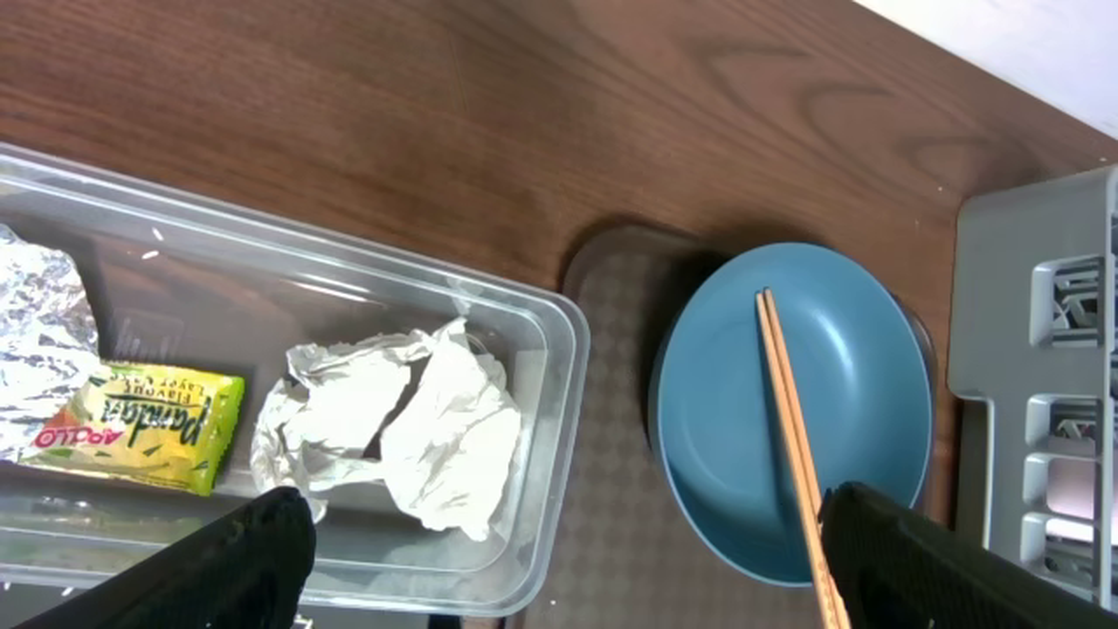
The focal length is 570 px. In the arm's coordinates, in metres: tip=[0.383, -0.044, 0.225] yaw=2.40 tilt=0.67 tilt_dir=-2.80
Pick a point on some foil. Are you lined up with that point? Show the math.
Foil: pixel (48, 325)
Where the gripper would land if lowered vertically: (420, 430)
Error right in the picture: about -0.161 m
Error up in the picture: about 0.046 m
Picture right, in the arm's axes = (cos(yaw), sin(yaw)) = (cos(2.40), sin(2.40)) = (-0.737, 0.675)
Picture up, in the arm's axes = (-sin(yaw), cos(yaw)) = (-0.675, -0.737)
Move = error right * picture right + error up * picture up = -0.161 * (-0.737, 0.675) + 0.046 * (-0.675, -0.737) = (0.088, -0.143) m
Goal = tip + move = (0.383, -0.044) + (0.088, -0.143) = (0.471, -0.187) m
Length of the move = sqrt(0.088^2 + (-0.143)^2) = 0.168 m
Lined up (within 0.02 m)? 0.168 >= 0.02, so no
